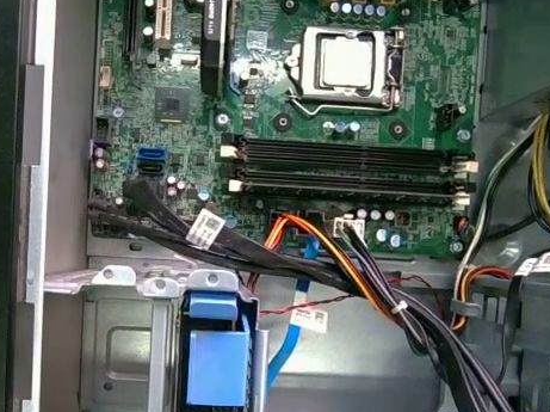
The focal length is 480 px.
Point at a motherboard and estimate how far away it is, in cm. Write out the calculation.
Position in the image: (261, 96)
Edge pixels: (97, 102), (474, 117)
Size in pixels = √((474 − 97)² + (117 − 102)²) = 377 px
Physical size ≈ 24.2 cm
Distance = focal length × physical size ÷ size in pixels = 480 × 24.2 ÷ 377 = 30.8 cm
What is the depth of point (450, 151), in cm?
29.5
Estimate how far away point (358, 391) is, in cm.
32.8
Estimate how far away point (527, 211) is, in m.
0.316
